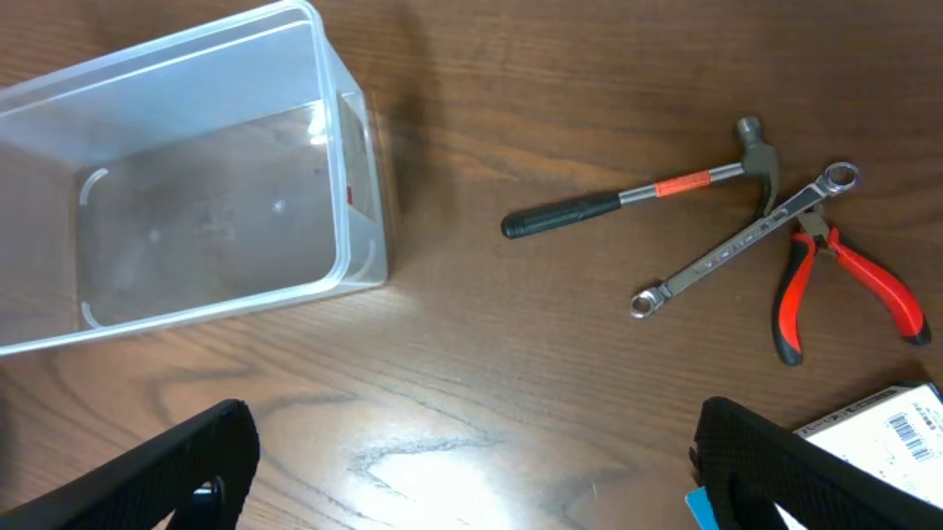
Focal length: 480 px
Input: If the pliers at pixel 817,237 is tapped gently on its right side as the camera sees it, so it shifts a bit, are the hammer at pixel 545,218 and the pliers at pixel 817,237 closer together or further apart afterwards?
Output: Closer together.
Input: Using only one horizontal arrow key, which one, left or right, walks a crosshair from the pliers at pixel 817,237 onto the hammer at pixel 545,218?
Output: Left.
